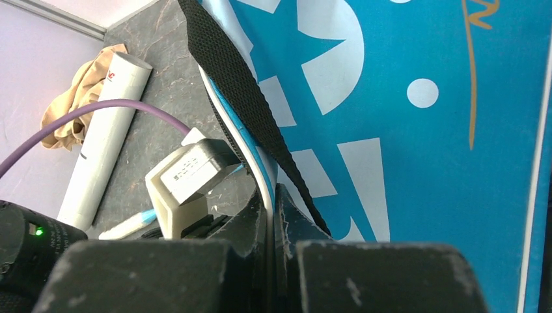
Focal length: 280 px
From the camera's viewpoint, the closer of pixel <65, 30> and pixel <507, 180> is pixel <507, 180>.
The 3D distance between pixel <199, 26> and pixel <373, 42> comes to one hundred forty-eight millimetres.
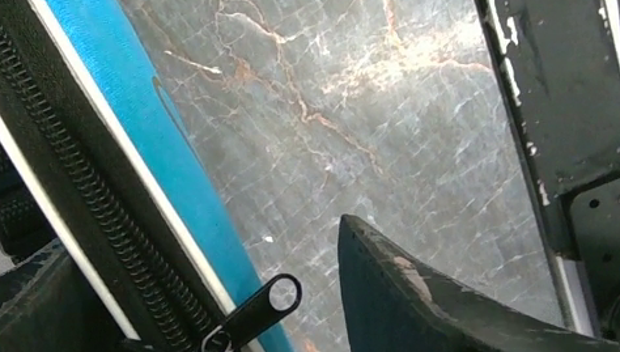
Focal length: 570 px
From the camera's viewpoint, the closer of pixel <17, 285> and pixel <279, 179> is pixel <17, 285>.
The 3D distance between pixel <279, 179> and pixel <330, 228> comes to forty-six millimetres.
